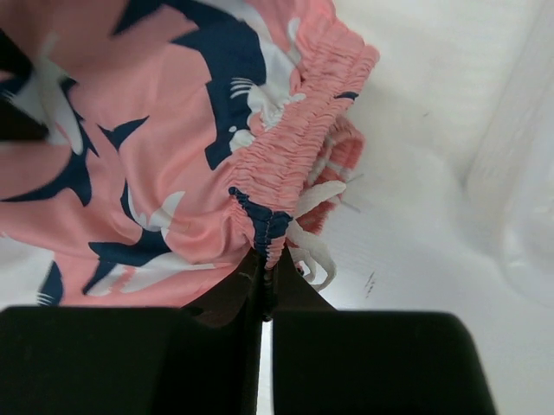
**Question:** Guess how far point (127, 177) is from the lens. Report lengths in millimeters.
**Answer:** 197 millimeters

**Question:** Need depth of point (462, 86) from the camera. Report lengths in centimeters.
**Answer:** 23 centimeters

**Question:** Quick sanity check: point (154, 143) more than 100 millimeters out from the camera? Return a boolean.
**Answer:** True

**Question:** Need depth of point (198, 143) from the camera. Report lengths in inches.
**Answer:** 7 inches

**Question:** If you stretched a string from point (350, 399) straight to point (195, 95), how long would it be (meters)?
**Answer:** 0.20 meters

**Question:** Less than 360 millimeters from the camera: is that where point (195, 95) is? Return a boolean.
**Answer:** True

